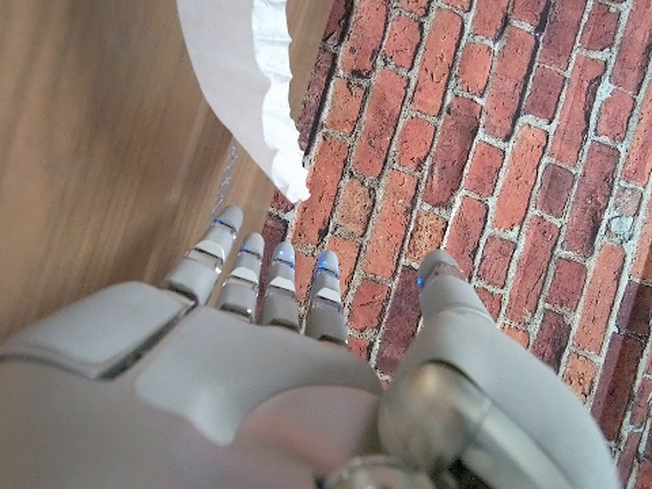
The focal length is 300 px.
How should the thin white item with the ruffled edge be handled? It should be grasped gently, as it appears thin and could crumple or tear under a firm grip.
What is the depth value of the spot at <122, 237>? It's about 15cm away.
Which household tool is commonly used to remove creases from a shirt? A clothes iron.
Distance of the brick wall at <534, 162> from the lens? About 56cm.
For the log: distance between the spot at <317, 150> and the brick wall at <534, 162>? About 39cm apart.
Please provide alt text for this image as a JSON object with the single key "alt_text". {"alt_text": "A grey robotic hand near a white item with a ruffled edge, with wood grain on one side and red brickwork on the other."}
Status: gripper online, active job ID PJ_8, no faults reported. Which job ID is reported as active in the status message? The active job ID is PJ_8.
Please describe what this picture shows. The picture shows a grey robotic hand with its fingers extended towards a thin white item with a ruffled edge, in front of a wood-grain surface and a red brick pattern.
